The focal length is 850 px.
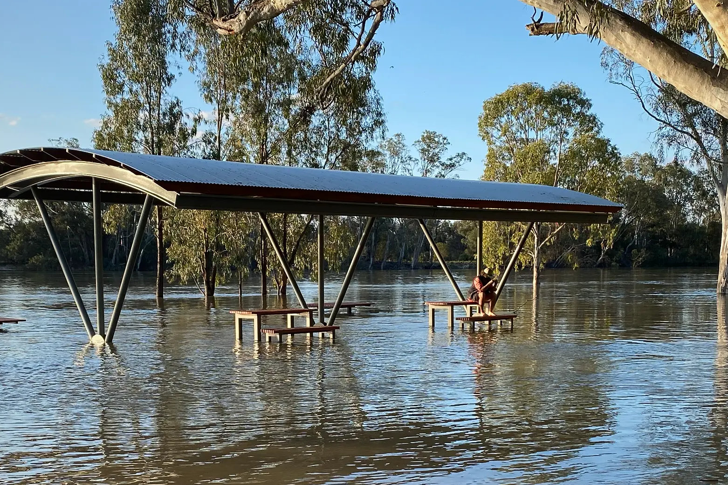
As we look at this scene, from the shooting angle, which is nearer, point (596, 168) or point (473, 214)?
point (473, 214)

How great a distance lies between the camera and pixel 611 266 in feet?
249

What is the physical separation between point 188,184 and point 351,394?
13.0 ft

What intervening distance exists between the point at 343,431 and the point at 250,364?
15.2 ft

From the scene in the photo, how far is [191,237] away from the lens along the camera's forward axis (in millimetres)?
28937

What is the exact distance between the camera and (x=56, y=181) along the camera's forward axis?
1475cm

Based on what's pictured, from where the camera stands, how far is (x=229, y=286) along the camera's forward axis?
4093 cm

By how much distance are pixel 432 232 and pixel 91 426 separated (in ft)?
239

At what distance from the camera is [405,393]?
9583 mm

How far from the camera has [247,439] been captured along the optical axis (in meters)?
7.30

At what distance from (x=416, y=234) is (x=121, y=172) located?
66948 mm

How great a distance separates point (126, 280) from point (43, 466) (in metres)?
7.22

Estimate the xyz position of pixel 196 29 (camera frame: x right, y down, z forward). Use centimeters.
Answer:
(-510, -650, 2590)

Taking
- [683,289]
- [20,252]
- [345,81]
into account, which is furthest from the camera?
[20,252]

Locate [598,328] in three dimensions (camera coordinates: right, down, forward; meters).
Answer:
(4.93, 1.81, 17.93)

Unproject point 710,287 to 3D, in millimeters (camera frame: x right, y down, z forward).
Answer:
(15571, 2013, 38307)

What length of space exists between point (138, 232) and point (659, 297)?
881 inches

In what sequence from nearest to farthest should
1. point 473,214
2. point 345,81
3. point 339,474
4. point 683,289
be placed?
point 339,474, point 473,214, point 345,81, point 683,289

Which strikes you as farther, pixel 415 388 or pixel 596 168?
pixel 596 168

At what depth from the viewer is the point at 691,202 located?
255ft

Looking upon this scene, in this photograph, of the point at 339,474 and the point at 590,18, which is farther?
the point at 590,18

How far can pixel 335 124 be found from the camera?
2978cm

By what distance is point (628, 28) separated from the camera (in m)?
7.16
